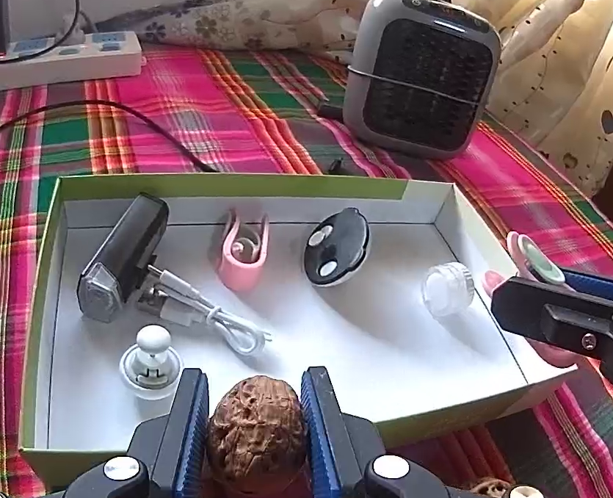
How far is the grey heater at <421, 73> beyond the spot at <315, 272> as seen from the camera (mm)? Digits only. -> 95
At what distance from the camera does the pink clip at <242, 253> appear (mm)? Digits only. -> 230
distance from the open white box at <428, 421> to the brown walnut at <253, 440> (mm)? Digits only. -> 95
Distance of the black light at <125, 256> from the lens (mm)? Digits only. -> 187
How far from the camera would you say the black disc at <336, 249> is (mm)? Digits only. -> 230
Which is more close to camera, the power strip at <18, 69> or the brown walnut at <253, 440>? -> brown walnut
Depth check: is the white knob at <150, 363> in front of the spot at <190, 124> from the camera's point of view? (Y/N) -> Y.
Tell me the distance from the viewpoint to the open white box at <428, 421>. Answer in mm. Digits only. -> 164
